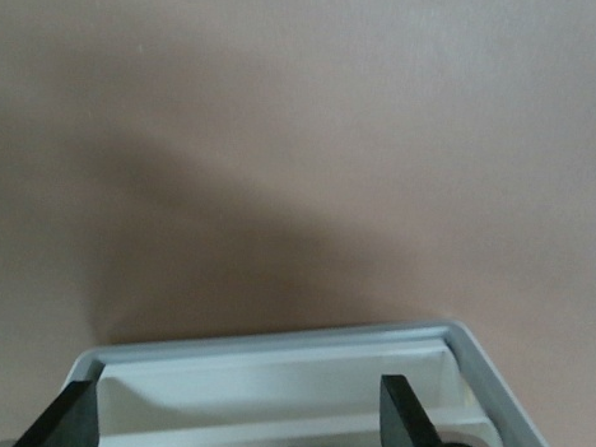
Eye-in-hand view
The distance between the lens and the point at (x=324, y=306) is 36.5cm.
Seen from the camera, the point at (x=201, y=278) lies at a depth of 34.9cm.
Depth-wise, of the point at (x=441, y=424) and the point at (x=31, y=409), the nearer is the point at (x=441, y=424).
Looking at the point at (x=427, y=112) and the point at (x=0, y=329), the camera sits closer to the point at (x=427, y=112).
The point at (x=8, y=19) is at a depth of 26.8cm.
